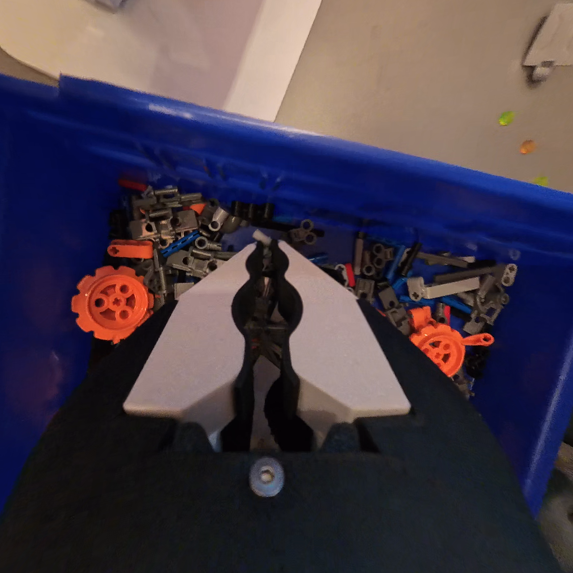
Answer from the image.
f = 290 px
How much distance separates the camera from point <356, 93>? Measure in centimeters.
Approximately 18.0 centimeters.
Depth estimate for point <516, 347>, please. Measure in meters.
The depth is 0.200 meters.
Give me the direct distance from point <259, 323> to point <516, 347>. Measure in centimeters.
Around 16.7 centimeters.
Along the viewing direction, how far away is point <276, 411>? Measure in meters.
Depth: 0.199 meters.
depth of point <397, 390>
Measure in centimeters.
7.0 centimeters.
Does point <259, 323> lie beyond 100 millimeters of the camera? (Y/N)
Y.
